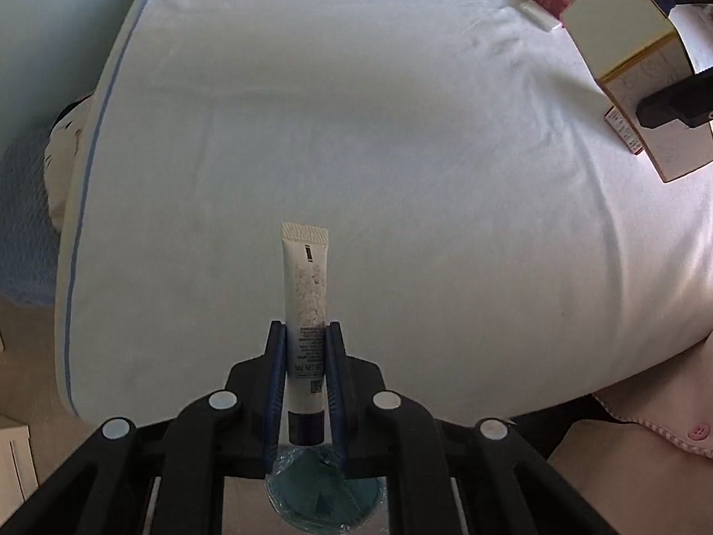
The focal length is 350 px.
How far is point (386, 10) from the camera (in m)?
0.26
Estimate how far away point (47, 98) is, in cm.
60.5
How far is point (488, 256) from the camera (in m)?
0.19
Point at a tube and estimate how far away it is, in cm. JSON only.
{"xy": [302, 336], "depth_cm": 11.0}
